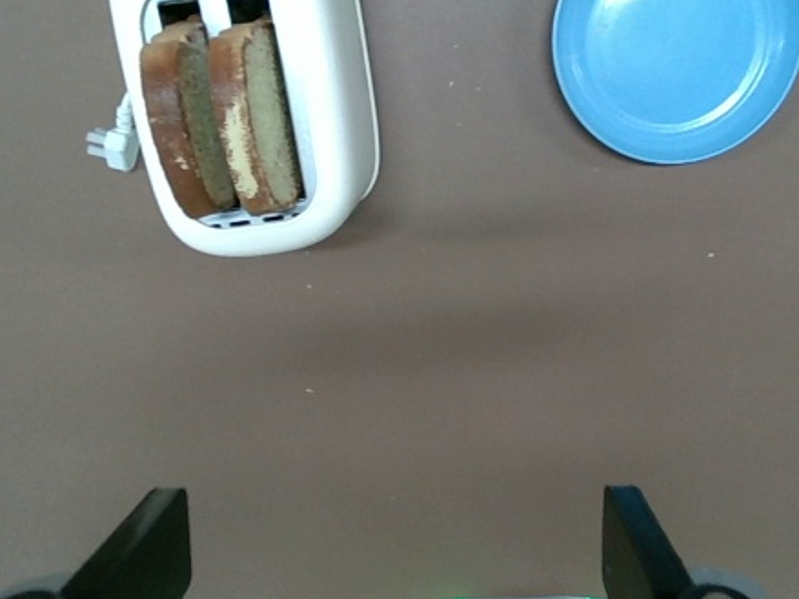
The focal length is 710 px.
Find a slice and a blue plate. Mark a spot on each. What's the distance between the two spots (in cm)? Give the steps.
Slice: at (252, 117), depth ≈ 36.5 cm
Blue plate: at (681, 19), depth ≈ 55.8 cm
Offset in the image plane ≈ 30.9 cm
Depth offset = 55.8 − 36.5 = 19.3 cm
Distance = √(offset in the image plane² + depth offset²) = √(30.9² + 19.3²) = 36.4 cm
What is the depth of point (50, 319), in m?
0.632
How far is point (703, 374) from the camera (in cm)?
64.0
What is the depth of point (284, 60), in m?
0.417
